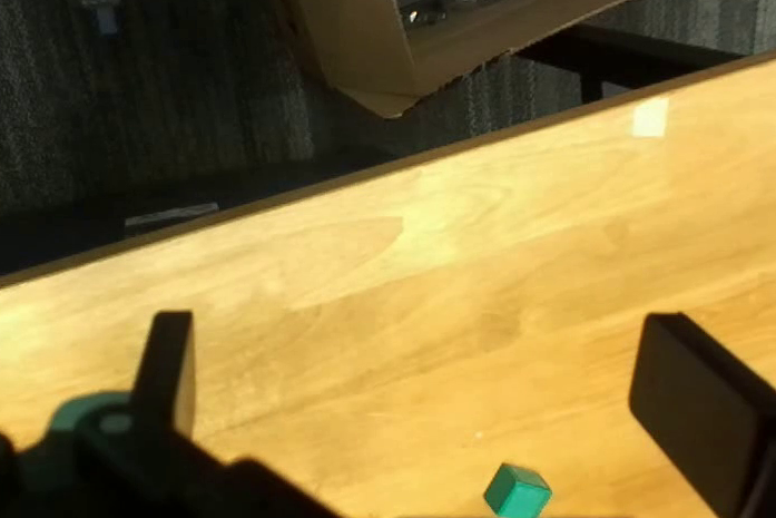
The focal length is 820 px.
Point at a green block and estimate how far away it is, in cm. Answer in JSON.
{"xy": [518, 492], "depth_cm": 61.5}
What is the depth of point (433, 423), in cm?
58.9
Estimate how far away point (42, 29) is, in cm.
112.4
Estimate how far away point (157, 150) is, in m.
1.219
